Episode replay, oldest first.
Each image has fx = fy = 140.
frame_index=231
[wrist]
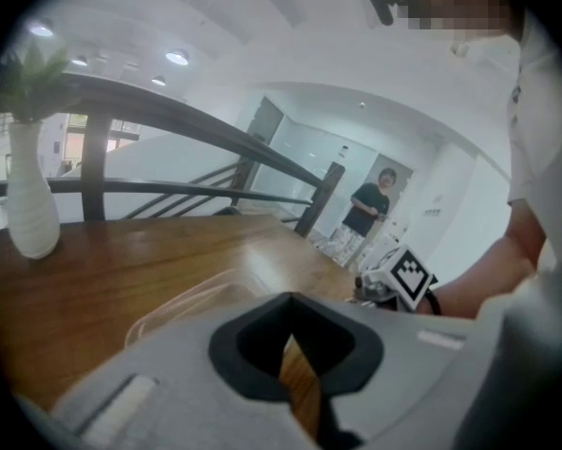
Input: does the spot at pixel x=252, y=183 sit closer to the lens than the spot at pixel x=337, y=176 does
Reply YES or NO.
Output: NO
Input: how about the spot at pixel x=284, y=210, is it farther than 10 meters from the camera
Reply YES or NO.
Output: NO
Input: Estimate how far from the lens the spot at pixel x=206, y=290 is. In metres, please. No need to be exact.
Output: 0.2
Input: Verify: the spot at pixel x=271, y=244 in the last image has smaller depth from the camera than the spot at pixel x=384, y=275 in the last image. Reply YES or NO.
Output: NO
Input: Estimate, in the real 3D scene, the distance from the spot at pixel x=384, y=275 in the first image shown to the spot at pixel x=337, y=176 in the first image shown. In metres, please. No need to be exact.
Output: 1.7
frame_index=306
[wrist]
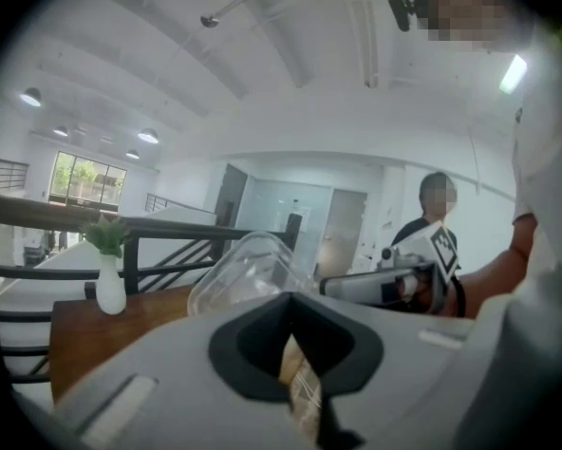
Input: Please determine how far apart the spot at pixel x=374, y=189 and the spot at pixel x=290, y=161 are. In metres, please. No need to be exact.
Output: 2.5
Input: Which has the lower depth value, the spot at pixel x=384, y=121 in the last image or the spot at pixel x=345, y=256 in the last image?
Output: spot at pixel x=384, y=121 in the last image
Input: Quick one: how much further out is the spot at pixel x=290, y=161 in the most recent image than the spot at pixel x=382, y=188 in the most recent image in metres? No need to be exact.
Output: 0.9
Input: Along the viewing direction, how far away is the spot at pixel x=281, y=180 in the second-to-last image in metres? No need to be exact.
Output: 3.8
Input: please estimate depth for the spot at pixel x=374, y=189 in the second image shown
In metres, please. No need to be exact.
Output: 3.2
